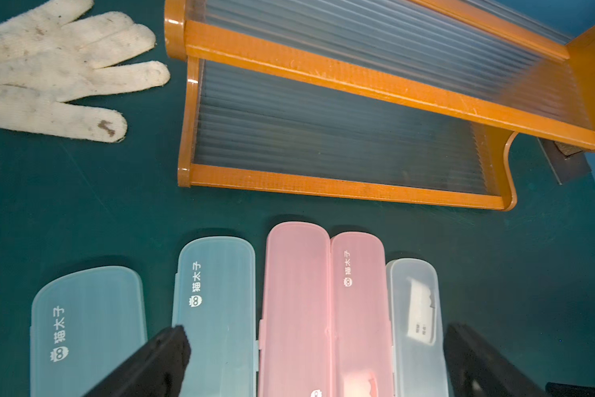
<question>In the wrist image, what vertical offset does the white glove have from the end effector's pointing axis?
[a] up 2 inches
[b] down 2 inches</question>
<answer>[a] up 2 inches</answer>
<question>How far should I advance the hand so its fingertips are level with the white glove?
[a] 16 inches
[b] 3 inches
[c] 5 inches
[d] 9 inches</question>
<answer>[d] 9 inches</answer>
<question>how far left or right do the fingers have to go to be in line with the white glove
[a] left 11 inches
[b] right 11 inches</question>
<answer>[a] left 11 inches</answer>
